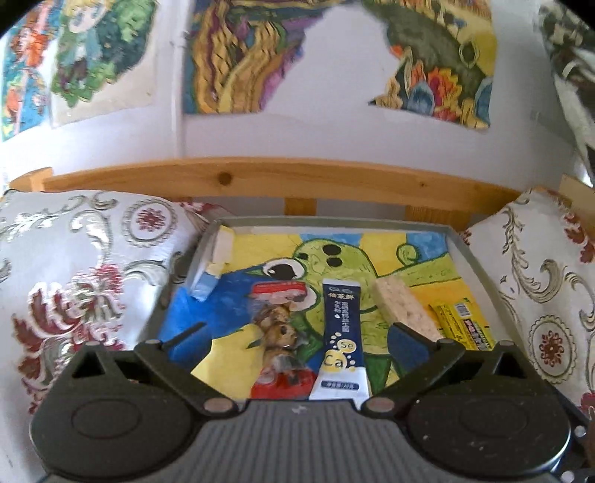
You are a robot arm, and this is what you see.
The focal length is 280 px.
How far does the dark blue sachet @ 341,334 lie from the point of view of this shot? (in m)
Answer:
0.240m
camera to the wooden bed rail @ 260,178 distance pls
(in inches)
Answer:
14.5in
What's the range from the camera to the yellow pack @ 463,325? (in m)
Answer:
0.260m
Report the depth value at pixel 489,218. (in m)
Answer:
0.341m
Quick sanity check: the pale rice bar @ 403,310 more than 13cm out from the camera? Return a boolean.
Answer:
true
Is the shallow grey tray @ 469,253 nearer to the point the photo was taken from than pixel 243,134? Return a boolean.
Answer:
true
